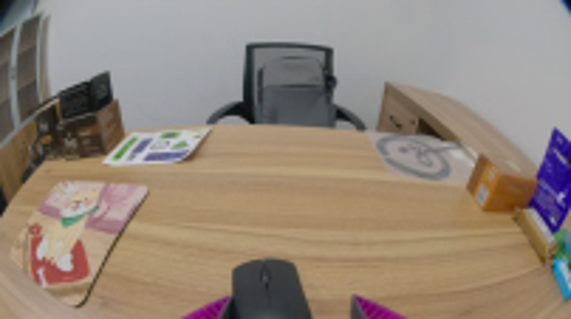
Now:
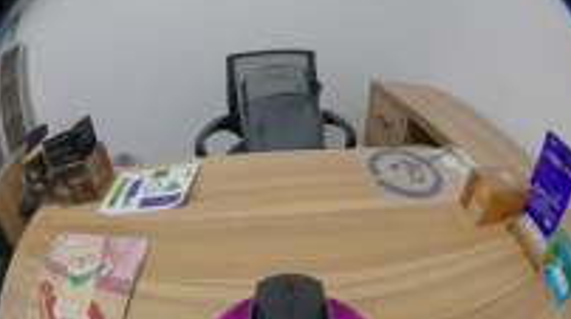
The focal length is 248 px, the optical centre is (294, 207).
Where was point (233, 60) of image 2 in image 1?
[252, 49]
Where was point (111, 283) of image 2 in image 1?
[102, 224]
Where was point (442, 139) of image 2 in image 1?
[451, 136]
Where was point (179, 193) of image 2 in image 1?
[186, 150]
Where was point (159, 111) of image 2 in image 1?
[174, 94]
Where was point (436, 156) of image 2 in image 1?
[445, 148]
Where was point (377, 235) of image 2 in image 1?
[383, 203]
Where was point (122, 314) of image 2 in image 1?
[106, 252]
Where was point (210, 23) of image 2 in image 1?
[233, 13]
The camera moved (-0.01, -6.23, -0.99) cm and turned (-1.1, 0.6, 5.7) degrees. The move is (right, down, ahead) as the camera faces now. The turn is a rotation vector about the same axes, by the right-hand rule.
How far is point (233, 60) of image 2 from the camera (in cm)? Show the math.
In image 1: (252, 49)
Lens distortion: too large to triangulate
Estimated depth ≈ 97.3 cm
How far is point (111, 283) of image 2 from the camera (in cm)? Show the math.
In image 1: (102, 224)
Lens distortion: too large to triangulate
Estimated depth ≈ 25.4 cm
